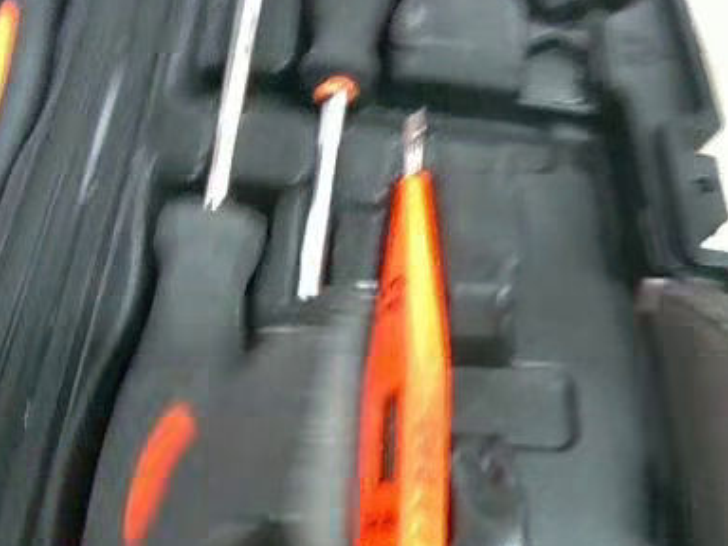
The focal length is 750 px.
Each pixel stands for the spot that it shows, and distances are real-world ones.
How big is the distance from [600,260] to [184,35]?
112 millimetres

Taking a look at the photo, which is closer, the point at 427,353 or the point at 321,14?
the point at 427,353

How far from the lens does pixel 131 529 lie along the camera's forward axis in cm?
12.3

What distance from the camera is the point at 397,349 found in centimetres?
14.9

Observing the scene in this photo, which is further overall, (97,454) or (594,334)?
(594,334)

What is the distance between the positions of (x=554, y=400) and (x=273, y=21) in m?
0.12

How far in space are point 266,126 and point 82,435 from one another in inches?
2.99

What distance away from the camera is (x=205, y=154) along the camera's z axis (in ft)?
0.54

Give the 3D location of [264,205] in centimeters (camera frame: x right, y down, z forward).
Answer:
(-2.1, -1.5, 16.5)

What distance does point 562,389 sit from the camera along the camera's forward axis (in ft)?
0.53

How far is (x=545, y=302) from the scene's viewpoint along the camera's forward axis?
171mm

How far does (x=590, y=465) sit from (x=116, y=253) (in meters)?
0.10

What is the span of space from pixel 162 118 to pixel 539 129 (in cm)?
9.5

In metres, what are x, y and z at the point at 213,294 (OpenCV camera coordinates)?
(-0.028, 0.004, 0.145)

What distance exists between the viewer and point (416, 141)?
174 mm

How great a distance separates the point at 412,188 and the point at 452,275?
0.02 meters

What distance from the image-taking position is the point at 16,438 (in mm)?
128

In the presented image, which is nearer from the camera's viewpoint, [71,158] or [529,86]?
[71,158]

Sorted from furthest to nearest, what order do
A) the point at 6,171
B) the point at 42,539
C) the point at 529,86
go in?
the point at 529,86 → the point at 6,171 → the point at 42,539

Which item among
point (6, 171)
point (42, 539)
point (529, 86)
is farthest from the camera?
point (529, 86)

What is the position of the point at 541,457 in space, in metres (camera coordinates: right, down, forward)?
(0.037, 0.039, 0.153)

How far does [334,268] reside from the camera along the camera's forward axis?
16.0 cm

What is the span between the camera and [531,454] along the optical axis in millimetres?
153
